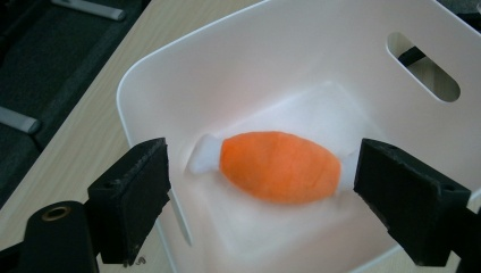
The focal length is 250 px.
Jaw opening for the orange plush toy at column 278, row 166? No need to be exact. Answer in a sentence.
The physical width of the orange plush toy at column 278, row 166 comes out to 69 mm.

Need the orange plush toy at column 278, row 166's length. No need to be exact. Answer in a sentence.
The longest side of the orange plush toy at column 278, row 166 is approximately 149 mm.

